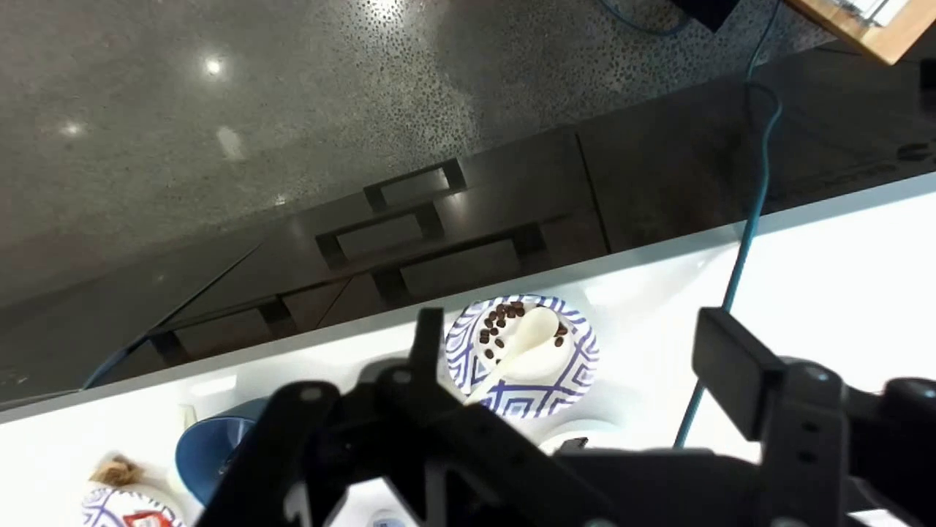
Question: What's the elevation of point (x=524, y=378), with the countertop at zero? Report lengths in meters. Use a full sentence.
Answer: Point (x=524, y=378) is 0.023m above the countertop.

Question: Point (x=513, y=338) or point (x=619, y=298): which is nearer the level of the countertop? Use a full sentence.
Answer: Of point (x=513, y=338) and point (x=619, y=298), point (x=619, y=298) is lower.

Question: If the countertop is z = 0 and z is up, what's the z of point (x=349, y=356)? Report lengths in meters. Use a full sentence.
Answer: Measured up from the countertop, point (x=349, y=356) is at 0.000m.

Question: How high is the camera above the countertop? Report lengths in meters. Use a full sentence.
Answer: The lens's height over the countertop is 0.477m.

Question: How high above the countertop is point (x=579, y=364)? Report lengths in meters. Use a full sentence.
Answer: Point (x=579, y=364) is 0.028m above the countertop.

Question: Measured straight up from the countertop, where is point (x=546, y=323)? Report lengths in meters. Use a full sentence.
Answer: Point (x=546, y=323) is 0.023m above the countertop.

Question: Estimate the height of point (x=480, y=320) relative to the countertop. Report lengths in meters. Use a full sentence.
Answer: Point (x=480, y=320) is 0.015m above the countertop.

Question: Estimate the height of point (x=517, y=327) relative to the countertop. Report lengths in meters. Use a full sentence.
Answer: Measured up from the countertop, point (x=517, y=327) is at 0.019m.

